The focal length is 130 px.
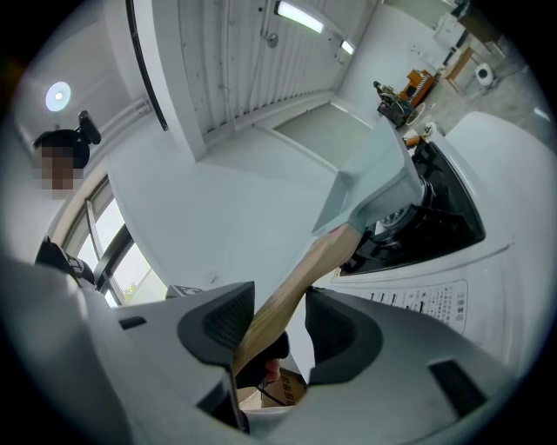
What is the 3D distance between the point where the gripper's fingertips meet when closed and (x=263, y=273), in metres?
1.147

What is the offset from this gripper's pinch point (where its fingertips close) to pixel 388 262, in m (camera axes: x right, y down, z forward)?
(0.149, 0.004, 0.032)

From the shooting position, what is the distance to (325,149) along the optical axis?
7.640 ft

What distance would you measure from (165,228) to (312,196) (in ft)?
5.534

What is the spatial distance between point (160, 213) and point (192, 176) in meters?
0.570

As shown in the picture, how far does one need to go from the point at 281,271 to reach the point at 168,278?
3.597 ft

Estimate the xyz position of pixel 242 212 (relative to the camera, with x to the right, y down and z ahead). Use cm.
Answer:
(-38.8, -7.3, 133.5)

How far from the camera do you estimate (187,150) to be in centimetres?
134.8

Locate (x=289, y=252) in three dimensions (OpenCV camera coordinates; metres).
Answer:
(0.096, 0.326, 1.267)

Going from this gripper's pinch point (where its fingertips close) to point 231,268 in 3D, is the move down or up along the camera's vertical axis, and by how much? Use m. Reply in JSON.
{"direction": "down", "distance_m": 0.400}

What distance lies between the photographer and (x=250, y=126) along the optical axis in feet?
6.286

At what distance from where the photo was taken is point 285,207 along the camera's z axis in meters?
1.447

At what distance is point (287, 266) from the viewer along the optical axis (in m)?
1.212

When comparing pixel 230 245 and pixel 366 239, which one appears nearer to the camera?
pixel 366 239

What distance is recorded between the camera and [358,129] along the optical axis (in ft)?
10.147

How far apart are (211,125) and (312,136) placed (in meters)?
1.914

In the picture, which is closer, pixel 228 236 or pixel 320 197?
pixel 228 236

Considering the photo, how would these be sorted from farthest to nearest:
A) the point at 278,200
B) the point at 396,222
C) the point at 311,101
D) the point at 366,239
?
the point at 311,101
the point at 278,200
the point at 366,239
the point at 396,222

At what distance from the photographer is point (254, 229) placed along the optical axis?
1.294 meters

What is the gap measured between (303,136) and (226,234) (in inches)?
93.69

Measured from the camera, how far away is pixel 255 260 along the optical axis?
1.186m

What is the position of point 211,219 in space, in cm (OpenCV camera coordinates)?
(-70.0, -0.1, 124.9)

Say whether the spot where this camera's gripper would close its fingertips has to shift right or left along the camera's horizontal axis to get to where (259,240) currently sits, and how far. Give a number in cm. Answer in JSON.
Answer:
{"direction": "left", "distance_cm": 18.7}

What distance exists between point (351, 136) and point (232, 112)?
286.9 cm

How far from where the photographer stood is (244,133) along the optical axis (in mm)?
1819

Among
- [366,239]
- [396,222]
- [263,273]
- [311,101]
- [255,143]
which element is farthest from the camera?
[311,101]

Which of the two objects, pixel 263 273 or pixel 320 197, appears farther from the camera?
pixel 320 197
